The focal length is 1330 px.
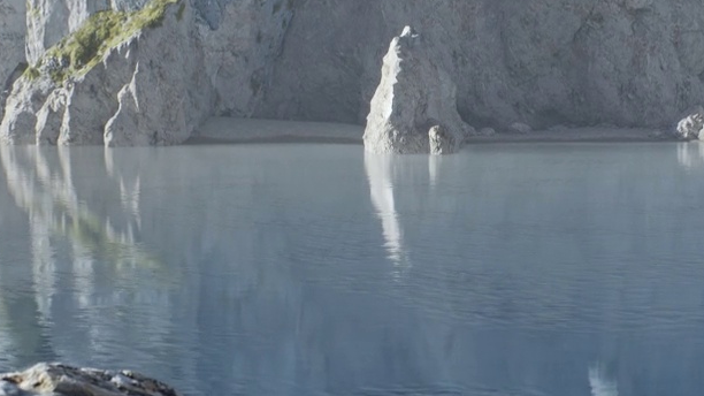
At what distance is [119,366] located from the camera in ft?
50.4

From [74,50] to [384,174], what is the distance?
1043 inches

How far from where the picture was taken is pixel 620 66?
201 ft

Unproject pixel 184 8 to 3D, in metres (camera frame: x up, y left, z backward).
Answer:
(8.70, 7.65, -62.09)

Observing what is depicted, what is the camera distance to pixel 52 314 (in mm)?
18609

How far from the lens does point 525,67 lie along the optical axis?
63.5m

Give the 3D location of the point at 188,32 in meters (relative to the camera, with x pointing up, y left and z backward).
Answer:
(7.53, 7.43, -61.61)

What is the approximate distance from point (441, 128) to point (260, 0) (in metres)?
15.3

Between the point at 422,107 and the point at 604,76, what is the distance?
12.7 metres

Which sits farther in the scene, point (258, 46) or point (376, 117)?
point (258, 46)

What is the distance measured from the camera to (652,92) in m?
61.2

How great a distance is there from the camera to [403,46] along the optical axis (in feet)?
178

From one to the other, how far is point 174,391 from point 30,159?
130 ft

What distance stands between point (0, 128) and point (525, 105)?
26.2 m

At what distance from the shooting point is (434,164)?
45914 millimetres

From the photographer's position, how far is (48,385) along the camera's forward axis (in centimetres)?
1188

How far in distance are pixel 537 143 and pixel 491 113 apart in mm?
7576

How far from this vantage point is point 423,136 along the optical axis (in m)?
53.0

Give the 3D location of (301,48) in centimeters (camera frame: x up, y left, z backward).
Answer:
(751, 249, -6763)
